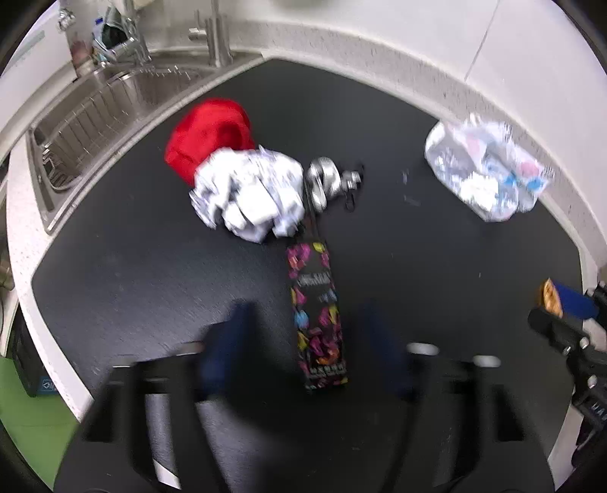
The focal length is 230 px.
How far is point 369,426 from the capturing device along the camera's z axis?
0.10m

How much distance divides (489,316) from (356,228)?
0.435 feet

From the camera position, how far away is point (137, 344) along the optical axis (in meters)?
0.11

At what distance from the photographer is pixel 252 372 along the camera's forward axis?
0.11m

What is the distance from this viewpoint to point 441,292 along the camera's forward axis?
0.14 m

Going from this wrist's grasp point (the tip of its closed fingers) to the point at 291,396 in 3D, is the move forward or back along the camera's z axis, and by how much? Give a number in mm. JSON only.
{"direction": "back", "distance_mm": 21}

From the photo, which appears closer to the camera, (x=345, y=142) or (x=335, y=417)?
(x=335, y=417)

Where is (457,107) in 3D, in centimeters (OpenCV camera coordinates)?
(23.3, -20.8, 24.6)

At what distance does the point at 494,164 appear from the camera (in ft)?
0.52

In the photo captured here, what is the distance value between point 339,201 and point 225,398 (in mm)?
149

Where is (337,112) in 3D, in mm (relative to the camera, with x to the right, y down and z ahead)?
(37, -142, 218)

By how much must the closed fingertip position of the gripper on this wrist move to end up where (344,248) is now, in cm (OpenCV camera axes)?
(2.8, -3.2, 2.0)

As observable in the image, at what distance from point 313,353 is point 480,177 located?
0.665 ft

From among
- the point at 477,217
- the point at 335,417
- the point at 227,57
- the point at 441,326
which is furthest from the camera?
the point at 227,57

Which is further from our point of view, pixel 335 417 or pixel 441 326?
pixel 441 326

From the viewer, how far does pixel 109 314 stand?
0.374 feet

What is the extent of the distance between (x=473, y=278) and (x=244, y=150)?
0.650 ft

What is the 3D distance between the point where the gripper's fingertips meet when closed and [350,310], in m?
0.03

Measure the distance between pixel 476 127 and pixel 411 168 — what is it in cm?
7.8

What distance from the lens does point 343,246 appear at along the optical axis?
5.94 inches

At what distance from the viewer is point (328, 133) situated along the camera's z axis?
7.87 inches

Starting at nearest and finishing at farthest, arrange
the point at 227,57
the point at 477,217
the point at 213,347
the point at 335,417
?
the point at 213,347 → the point at 335,417 → the point at 477,217 → the point at 227,57

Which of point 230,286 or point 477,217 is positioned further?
point 477,217

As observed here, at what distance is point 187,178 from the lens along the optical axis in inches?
5.53

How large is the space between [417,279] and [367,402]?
87 millimetres

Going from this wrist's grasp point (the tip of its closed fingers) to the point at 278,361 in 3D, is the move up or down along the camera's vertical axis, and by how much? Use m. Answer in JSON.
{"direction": "down", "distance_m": 0.030}

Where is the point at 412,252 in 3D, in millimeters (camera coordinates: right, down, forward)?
(79, 5, 153)
